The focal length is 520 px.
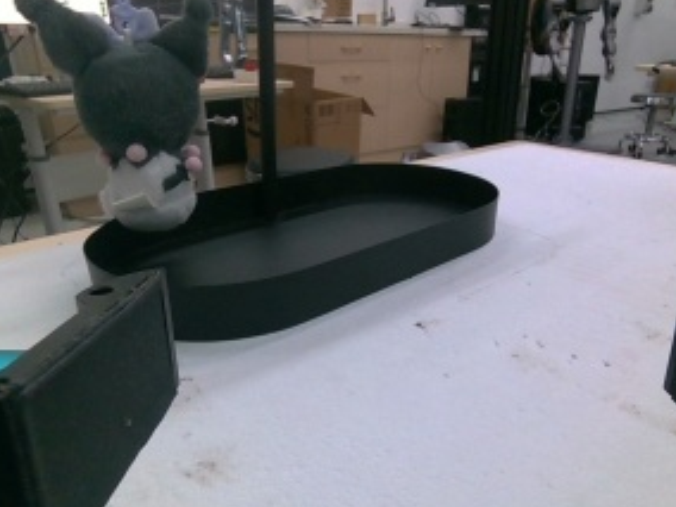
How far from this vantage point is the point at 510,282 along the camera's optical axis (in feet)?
1.013

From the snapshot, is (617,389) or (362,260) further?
(362,260)

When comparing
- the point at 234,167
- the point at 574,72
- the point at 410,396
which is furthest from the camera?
the point at 574,72

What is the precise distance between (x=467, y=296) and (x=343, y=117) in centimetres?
209.6

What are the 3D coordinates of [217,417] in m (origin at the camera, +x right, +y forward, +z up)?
(-0.046, 0.201, -0.063)

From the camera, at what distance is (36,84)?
140.1cm

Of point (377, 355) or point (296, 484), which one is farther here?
point (377, 355)

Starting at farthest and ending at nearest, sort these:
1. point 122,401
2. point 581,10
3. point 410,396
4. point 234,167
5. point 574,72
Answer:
1. point 574,72
2. point 581,10
3. point 234,167
4. point 410,396
5. point 122,401

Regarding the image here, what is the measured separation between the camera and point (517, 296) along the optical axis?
0.291 metres

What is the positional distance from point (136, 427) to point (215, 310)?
0.168 meters

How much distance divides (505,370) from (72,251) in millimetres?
296

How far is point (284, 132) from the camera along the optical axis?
7.714ft

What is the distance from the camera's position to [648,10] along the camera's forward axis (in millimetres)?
4086

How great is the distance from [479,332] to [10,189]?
8.596ft

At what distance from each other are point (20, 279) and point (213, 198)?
0.129m

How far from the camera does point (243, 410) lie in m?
0.205

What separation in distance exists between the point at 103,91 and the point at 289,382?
0.176 meters

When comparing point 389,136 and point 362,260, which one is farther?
point 389,136

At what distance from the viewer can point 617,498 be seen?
0.522 feet

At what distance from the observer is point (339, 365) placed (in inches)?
9.15

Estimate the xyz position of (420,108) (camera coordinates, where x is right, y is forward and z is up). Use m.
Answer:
(0.534, 3.324, 0.936)

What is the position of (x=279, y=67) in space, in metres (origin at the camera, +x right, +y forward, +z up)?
(-0.244, 2.231, 0.790)

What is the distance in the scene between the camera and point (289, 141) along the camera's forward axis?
2.347 meters
